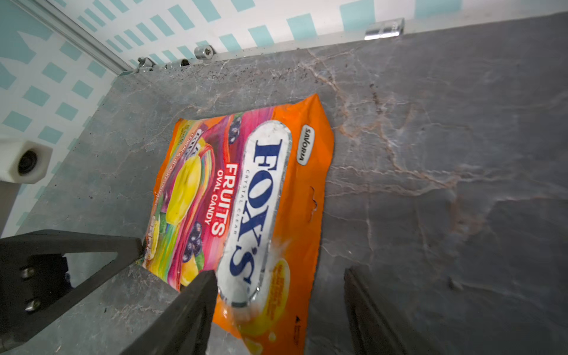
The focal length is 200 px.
camera depth of the orange candy bag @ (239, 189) = 0.12 meters
the orange candy bag horizontal side vs hand = left
